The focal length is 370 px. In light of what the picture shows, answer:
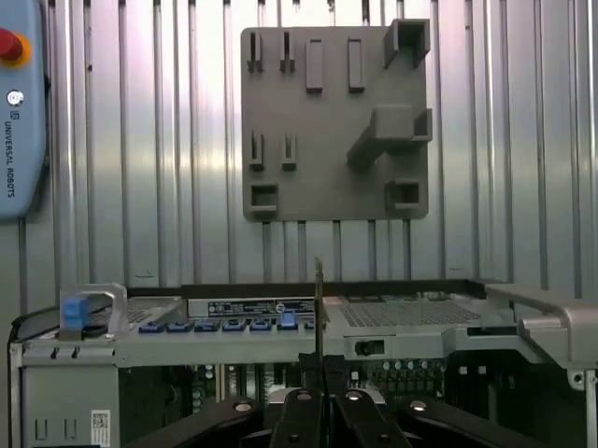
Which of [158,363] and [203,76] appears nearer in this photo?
[158,363]

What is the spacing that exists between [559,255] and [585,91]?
0.192 meters

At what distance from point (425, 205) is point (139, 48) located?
0.371 meters

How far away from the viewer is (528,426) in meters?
0.333

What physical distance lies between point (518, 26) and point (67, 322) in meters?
0.540

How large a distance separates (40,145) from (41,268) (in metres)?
0.138

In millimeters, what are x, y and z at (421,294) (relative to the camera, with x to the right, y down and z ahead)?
(133, 69, 395)

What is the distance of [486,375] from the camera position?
1.307 ft

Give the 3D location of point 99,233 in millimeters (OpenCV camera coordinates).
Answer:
(-225, 5, 418)

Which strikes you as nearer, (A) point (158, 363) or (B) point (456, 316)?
(A) point (158, 363)

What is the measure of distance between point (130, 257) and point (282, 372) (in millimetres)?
213

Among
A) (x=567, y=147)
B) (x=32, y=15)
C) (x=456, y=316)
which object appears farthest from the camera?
(x=567, y=147)

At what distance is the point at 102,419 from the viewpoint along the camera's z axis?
252mm

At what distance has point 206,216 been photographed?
41.9cm

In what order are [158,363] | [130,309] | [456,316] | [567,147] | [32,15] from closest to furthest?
1. [158,363]
2. [456,316]
3. [130,309]
4. [32,15]
5. [567,147]

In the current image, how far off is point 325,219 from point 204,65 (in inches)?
8.81

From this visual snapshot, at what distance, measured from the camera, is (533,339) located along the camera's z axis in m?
0.254

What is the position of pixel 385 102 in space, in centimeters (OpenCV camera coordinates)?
(9.8, -14.3, 41.3)

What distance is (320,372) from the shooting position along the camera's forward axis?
5.56 inches

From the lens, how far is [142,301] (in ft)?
1.259

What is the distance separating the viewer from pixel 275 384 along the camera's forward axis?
39.4cm

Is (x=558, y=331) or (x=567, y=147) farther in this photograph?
(x=567, y=147)

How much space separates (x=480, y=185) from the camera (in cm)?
42.1
